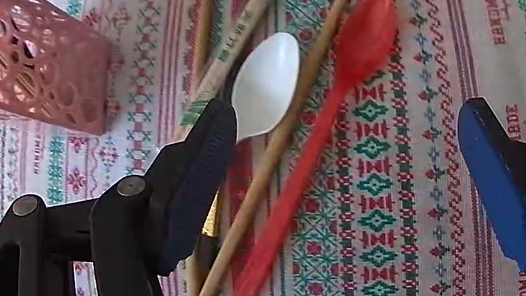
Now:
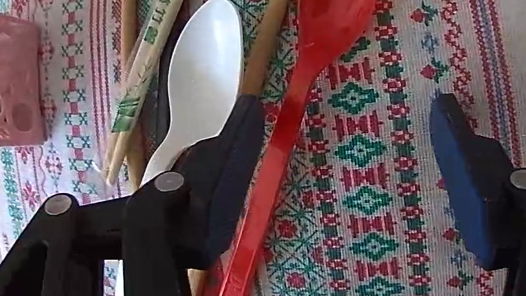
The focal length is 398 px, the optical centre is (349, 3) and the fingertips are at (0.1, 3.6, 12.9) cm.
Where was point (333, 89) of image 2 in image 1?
[356, 103]
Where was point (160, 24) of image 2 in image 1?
[233, 48]
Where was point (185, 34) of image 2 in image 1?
[252, 58]
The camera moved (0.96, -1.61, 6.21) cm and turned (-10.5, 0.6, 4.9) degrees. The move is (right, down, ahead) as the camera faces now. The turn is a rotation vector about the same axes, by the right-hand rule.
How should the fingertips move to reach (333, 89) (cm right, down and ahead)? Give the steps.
In image 1: (356, 103)
Lens distortion: small
With the camera's turn undone = (356, 103) rotated by (10.5, -0.6, -4.9) degrees = (357, 27)
Parallax in y = 27 - 89 = -62 px
Pixels from centre = 27 - 3 = 24 px
Depth = (focal length * move down - pixels from centre * move ahead) / parallax = (398 * (-1.61) - 24 * 6.21) / (-62) = (-640.78 - 149.04) / (-62) = -789.82 / (-62) = 12.7 cm
Right of the camera = (x - centre x) * depth / focal length = (333 - 349) * 12.7 / 398 = -0.5 cm
Down from the camera = (y - centre y) * depth / focal length = (89 - 3) * 12.7 / 398 = 2.7 cm
From the fingertips = (right, down, depth) - fingertips = (-0.5, 2.7, 12.7) - (0.1, 3.6, 12.9) = (-0.6, -0.9, -0.2) cm
Between the fingers? yes
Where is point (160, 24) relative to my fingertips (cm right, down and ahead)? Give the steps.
In image 1: (233, 48)
Lens distortion: too large to triangulate
Depth ≈ 14.1 cm
Right of the camera ≈ -7.3 cm
Down from the camera ≈ 0.8 cm
From the fingertips = (right, down, depth) - fingertips = (-7.3, 0.8, 14.1) - (0.1, 3.6, 12.9) = (-7.4, -2.8, 1.2) cm
Between the fingers? no
